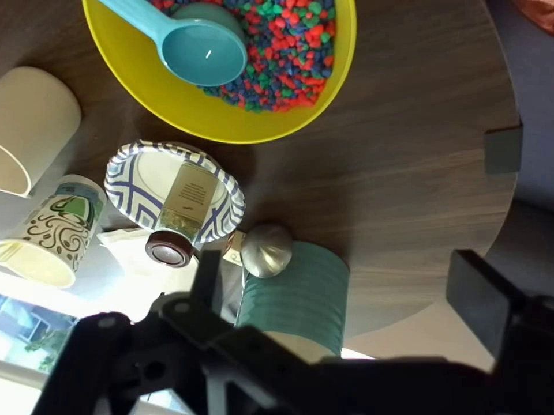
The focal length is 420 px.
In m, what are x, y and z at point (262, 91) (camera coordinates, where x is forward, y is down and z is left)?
(0.330, -0.090, 0.011)

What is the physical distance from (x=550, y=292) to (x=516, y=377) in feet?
4.182

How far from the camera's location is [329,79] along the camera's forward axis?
29.3 centimetres

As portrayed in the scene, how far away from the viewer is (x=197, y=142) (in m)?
0.427

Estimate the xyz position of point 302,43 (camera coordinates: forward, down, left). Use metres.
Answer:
(0.294, -0.113, -0.017)

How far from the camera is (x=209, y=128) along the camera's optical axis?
343 mm

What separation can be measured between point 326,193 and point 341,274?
12.6cm

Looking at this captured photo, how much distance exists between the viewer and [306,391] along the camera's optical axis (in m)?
0.077

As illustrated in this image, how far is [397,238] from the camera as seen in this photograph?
0.487 metres

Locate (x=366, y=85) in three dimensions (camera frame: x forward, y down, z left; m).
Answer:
(0.346, -0.099, -0.071)

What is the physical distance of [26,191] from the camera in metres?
0.394

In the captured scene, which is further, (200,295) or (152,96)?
(152,96)

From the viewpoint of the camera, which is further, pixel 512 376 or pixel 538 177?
pixel 538 177

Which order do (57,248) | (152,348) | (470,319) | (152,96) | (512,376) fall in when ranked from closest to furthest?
(512,376) < (152,348) < (470,319) < (152,96) < (57,248)

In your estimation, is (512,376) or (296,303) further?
(296,303)

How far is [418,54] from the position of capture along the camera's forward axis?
319 mm

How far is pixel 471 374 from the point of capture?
0.093 metres

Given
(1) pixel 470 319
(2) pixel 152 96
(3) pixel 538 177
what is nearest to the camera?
(1) pixel 470 319

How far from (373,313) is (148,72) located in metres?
0.464

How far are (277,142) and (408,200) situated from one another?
0.147 metres

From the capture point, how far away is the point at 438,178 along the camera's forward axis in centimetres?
40.8

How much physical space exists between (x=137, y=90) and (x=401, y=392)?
298 millimetres

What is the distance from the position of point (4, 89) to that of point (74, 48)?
70mm
